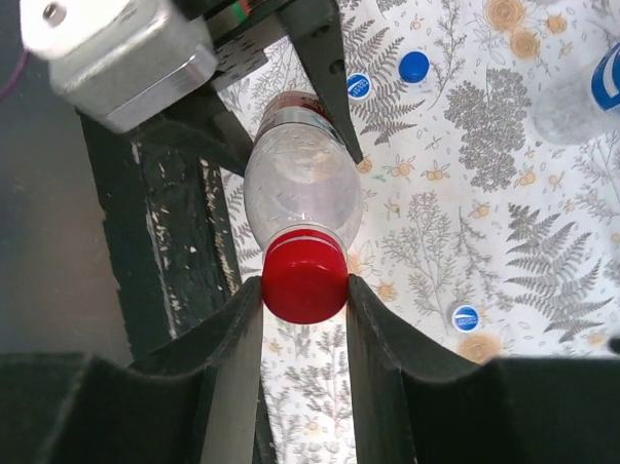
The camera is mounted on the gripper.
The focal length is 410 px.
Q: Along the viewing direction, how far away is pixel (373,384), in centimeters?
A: 8.8 centimeters.
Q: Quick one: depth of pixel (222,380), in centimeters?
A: 7.7 centimeters.
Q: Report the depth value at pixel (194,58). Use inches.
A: 4.5 inches.
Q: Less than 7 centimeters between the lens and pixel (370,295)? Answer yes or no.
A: No.
